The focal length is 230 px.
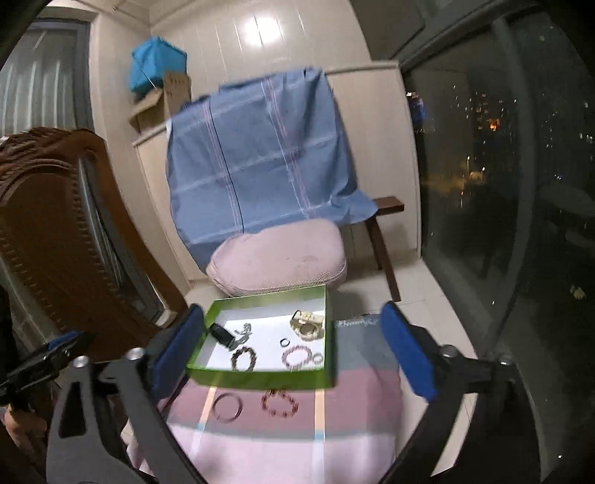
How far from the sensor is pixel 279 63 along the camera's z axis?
1.195 metres

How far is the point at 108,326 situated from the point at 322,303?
0.445 metres

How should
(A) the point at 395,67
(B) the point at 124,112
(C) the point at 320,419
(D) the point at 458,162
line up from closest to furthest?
(C) the point at 320,419 → (D) the point at 458,162 → (A) the point at 395,67 → (B) the point at 124,112

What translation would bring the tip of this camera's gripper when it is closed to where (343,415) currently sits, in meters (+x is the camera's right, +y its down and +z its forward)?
(0.073, 0.223, 0.135)

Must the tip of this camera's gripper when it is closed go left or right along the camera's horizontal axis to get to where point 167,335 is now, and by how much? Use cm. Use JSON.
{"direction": "left", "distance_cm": 5.5}

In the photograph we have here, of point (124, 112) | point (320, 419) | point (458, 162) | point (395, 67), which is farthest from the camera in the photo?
point (124, 112)

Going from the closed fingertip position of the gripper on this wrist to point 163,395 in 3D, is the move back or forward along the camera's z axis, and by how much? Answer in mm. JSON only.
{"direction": "back", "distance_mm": 70}

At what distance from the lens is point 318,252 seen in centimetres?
59.7

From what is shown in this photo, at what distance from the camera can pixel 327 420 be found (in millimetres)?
266

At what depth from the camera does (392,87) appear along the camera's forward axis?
0.859 meters

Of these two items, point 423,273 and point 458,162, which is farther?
point 423,273

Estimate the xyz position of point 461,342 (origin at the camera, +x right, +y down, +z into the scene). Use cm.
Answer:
(67.5, 40.5, 67.3)

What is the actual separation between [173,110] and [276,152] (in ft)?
2.571

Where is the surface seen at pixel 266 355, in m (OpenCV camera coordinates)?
(-0.056, 0.228, 0.419)

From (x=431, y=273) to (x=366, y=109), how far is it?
0.935m

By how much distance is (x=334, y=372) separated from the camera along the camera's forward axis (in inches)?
13.50

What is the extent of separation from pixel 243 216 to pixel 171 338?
1.053 meters

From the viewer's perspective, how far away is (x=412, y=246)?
1224 mm

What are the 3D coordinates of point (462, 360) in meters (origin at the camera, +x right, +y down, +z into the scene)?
(0.064, 0.045, 0.060)

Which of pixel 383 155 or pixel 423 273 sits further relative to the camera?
pixel 423 273

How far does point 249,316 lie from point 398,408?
1.285 ft

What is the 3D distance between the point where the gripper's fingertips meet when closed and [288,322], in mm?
391

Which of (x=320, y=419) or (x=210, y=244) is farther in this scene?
(x=210, y=244)

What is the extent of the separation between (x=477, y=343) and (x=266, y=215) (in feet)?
3.645

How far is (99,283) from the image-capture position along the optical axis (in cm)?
30.5

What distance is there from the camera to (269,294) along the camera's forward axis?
493mm

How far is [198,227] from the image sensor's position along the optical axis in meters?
1.082
